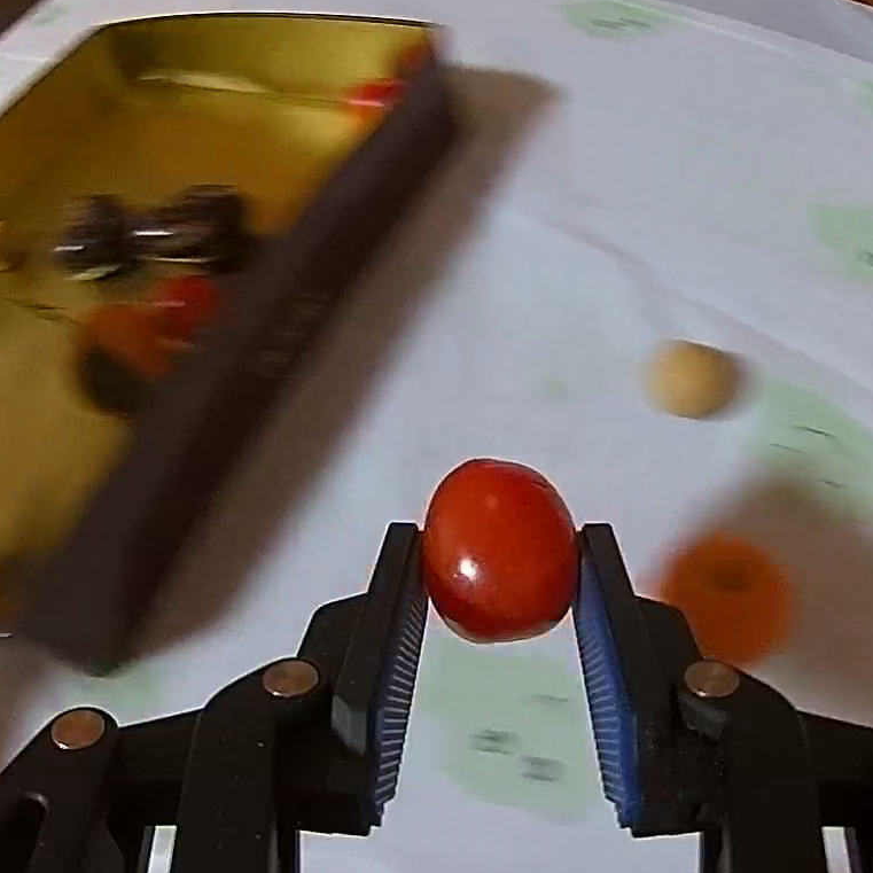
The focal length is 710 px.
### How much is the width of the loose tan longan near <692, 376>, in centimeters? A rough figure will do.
It's about 2 cm across.

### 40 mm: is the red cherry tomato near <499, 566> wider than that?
No.

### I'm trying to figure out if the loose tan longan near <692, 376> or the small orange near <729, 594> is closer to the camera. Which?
The nearer one is the small orange.

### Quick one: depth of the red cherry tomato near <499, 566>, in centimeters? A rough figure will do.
Roughly 11 cm from the viewpoint.

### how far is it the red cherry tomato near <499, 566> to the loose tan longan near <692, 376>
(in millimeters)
The distance is about 120 mm.

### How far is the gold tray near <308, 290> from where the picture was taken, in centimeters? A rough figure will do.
Looks like 24 cm.

